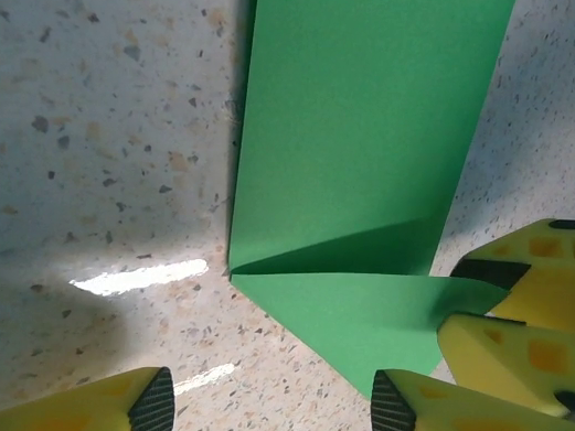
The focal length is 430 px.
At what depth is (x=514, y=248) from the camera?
6.17 inches

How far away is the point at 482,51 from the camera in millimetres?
151

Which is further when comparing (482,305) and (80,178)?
(482,305)

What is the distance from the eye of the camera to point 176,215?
0.301 feet

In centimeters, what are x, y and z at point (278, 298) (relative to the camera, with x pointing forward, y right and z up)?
(12.3, -0.3, -2.4)

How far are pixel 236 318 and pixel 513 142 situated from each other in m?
0.158

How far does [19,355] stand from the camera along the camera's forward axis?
7.8 cm

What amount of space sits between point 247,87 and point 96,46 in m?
0.032

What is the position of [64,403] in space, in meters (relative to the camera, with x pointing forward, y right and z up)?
(0.069, -0.038, -0.032)

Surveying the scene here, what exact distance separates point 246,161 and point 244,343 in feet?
0.179

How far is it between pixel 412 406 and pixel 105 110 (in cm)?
7.3

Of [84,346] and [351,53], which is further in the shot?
[351,53]

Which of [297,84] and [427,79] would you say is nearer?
[297,84]

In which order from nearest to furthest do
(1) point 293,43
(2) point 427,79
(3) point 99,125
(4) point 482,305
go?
(3) point 99,125 → (1) point 293,43 → (2) point 427,79 → (4) point 482,305

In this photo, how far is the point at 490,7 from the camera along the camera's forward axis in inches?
5.71

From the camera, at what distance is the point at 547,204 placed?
0.274 m

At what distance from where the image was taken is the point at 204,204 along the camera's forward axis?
0.096 metres

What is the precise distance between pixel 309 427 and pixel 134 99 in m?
0.143

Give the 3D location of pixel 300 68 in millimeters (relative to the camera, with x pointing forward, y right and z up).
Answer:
(101, 3, 34)

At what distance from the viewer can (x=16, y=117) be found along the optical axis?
0.215ft

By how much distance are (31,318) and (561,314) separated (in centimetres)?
16.9

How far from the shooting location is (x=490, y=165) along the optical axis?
194 millimetres

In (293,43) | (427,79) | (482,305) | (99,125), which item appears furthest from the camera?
(482,305)
